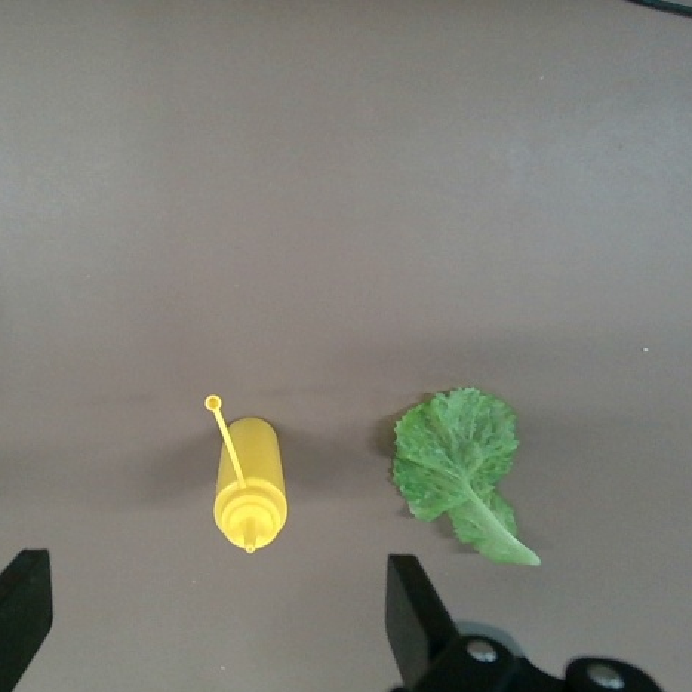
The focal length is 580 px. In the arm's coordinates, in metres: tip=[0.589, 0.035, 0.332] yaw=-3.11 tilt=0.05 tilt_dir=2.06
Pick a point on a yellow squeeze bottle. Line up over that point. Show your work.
Yellow squeeze bottle: pixel (249, 489)
Spot straight below the gripper: (236, 366)
Offset right in the image: about 0.009 m
Offset up in the image: about -0.056 m
Image right, in the arm's axes = (cos(yaw), sin(yaw)) = (cos(-3.11), sin(-3.11)) = (-1.000, -0.032)
Image up, in the arm's axes = (-sin(yaw), cos(yaw)) = (0.032, -1.000)
Move = offset right * image right + offset up * image up = 0.009 * (-1.000, -0.032) + (-0.056) * (0.032, -1.000) = (-0.011, 0.056) m
New position = tip + move = (0.589, 0.035) + (-0.011, 0.056) = (0.578, 0.091) m
Distance to move = sqrt((-0.011)^2 + 0.056^2) = 0.057 m
Lined up already (within 0.02 m)? 0.057 >= 0.02, so no
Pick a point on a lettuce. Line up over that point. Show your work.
Lettuce: pixel (457, 443)
Spot straight below the gripper: (236, 366)
Offset right in the image: about 0.189 m
Offset up in the image: about -0.068 m
Image right, in the arm's axes = (cos(yaw), sin(yaw)) = (cos(-3.11), sin(-3.11)) = (-1.000, -0.032)
Image up, in the arm's axes = (-sin(yaw), cos(yaw)) = (0.032, -1.000)
Move = offset right * image right + offset up * image up = 0.189 * (-1.000, -0.032) + (-0.068) * (0.032, -1.000) = (-0.191, 0.062) m
New position = tip + move = (0.589, 0.035) + (-0.191, 0.062) = (0.398, 0.097) m
Distance to move = sqrt((-0.191)^2 + 0.062^2) = 0.201 m
Lined up already (within 0.02 m)? 0.201 >= 0.02, so no
